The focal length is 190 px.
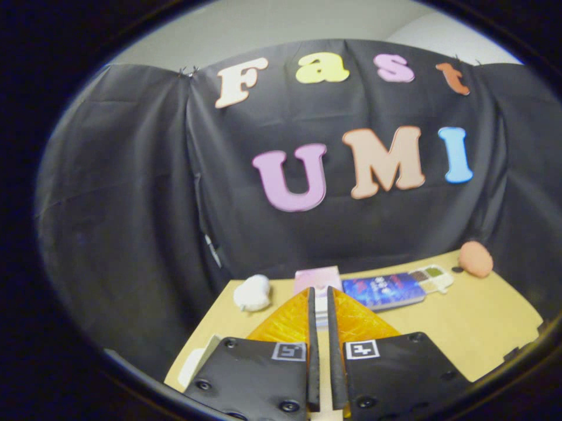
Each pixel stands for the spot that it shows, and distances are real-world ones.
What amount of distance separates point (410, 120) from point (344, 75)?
0.381 meters

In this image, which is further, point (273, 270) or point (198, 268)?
point (273, 270)

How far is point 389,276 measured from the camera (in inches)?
21.96

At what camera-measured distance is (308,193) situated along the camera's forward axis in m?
0.809

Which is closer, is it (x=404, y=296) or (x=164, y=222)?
(x=404, y=296)

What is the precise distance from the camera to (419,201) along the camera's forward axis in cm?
69.7

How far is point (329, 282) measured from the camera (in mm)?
564

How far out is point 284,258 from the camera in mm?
912

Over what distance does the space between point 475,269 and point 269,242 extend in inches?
35.64

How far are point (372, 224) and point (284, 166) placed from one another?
0.484 meters

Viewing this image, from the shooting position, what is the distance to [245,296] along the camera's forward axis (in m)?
0.580

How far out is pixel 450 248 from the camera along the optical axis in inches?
25.82

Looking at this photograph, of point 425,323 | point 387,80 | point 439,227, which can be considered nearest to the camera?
point 425,323

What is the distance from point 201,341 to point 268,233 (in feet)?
2.049

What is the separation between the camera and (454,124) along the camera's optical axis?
54.6 centimetres

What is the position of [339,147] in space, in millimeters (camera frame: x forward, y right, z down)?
(723, 228, -303)

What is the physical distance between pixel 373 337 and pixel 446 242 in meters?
0.967

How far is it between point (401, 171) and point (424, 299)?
1.965ft

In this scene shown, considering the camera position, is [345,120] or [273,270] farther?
[273,270]

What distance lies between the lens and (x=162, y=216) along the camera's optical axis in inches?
26.75

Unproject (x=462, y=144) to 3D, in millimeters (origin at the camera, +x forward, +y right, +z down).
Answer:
(558, 846, -400)

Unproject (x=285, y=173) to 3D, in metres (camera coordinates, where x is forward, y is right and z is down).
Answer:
(0.807, 0.015, -0.181)

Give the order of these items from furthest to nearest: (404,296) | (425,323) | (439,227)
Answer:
(439,227) → (404,296) → (425,323)
